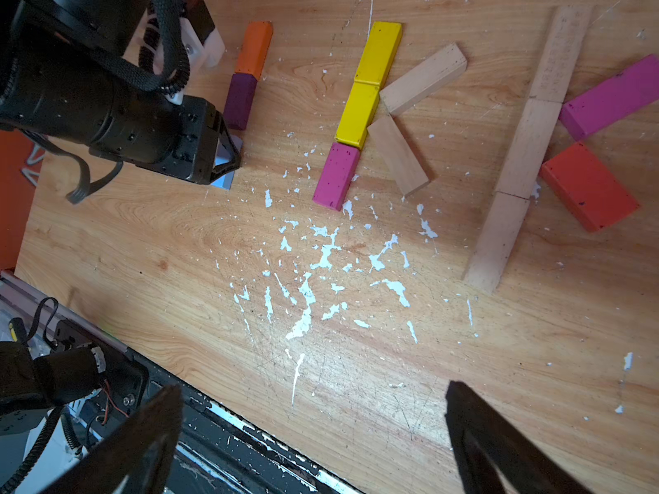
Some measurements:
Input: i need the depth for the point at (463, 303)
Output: 25.2 cm
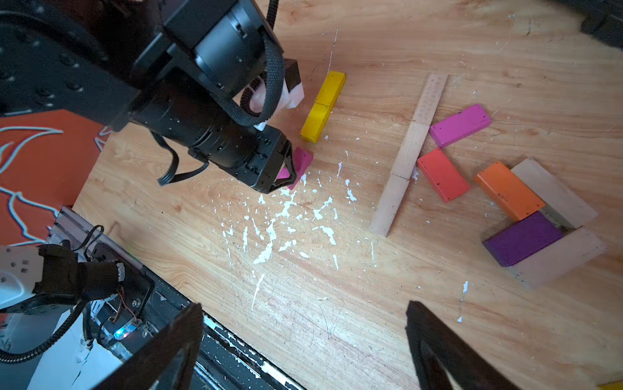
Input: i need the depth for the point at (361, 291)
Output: 28.1 cm
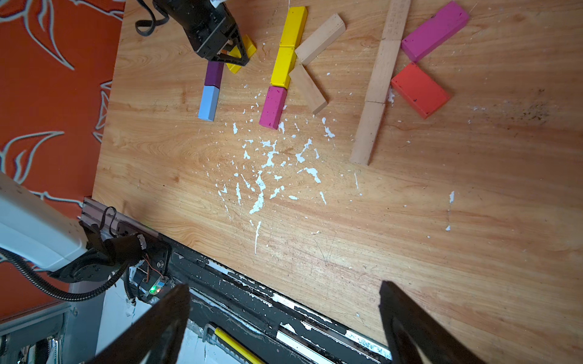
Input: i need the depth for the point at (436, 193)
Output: 24.0 cm
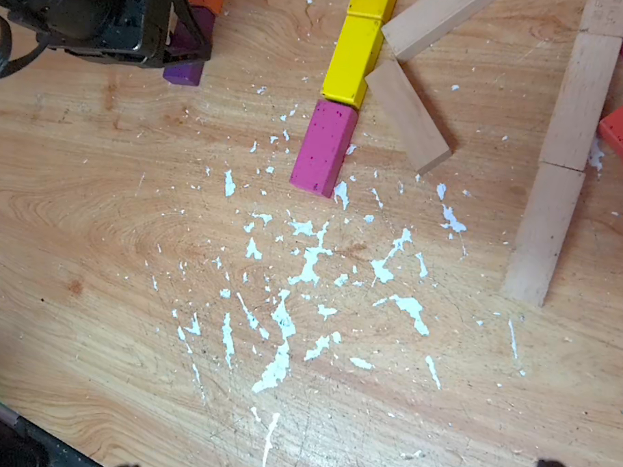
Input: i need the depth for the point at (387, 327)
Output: 29.9 cm
